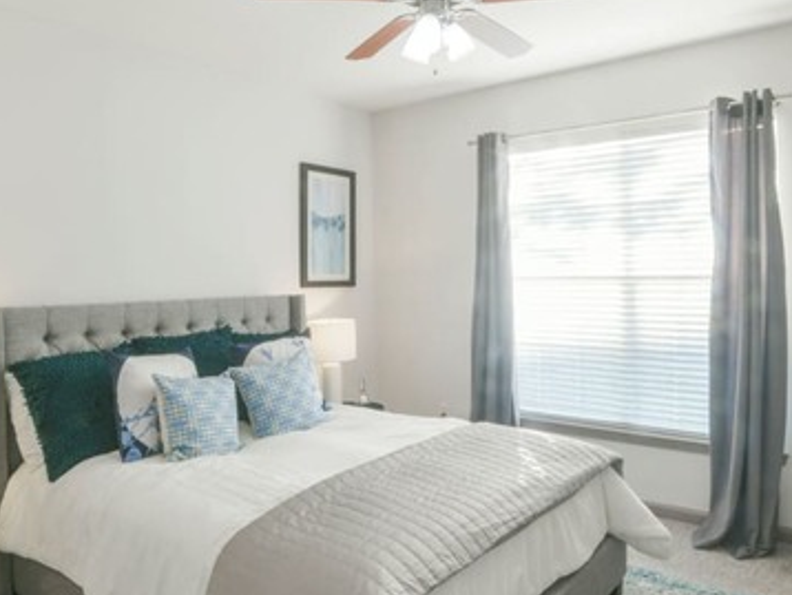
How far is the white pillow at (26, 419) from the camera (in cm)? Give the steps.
Edge pixels: (8, 370), (36, 467)
Physical size ~ 42.3 cm
Size in the image = sqrt((36 - 8)**2 + (467 - 370)**2) = 101 px
Focal length ~ 620 px
Depth = focal length * physical size / size in the image = 620 * 42.3 / 101 = 259.7 cm
